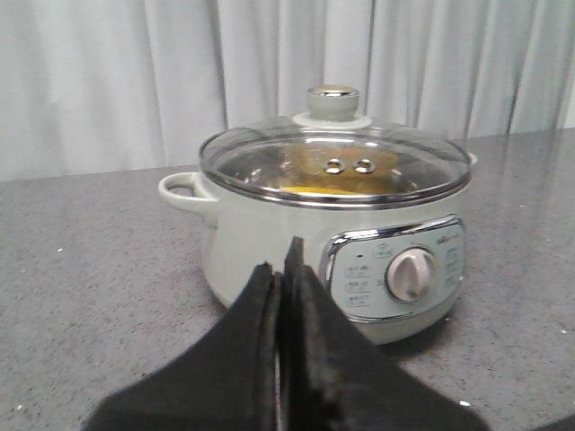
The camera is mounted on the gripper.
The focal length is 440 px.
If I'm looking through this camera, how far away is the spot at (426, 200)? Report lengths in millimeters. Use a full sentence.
The distance from the camera to the spot at (426, 200) is 309 millimeters.
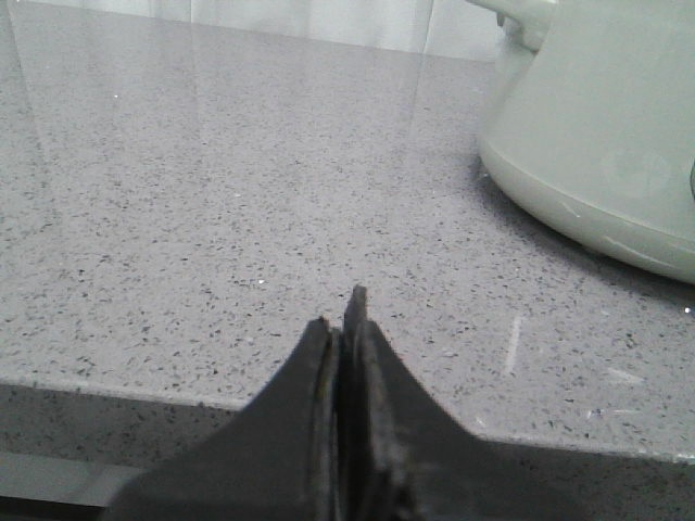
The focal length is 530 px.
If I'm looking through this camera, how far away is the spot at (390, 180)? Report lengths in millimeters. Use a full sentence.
The distance from the camera to the spot at (390, 180) is 355 millimeters.
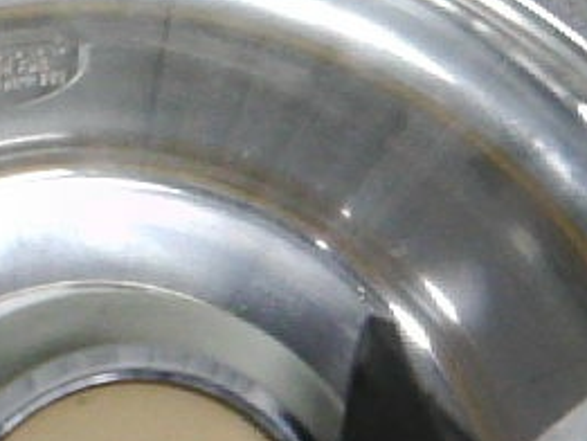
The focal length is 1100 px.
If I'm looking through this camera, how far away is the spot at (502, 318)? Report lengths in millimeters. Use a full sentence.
The distance from the camera to the spot at (502, 318) is 231 millimeters.
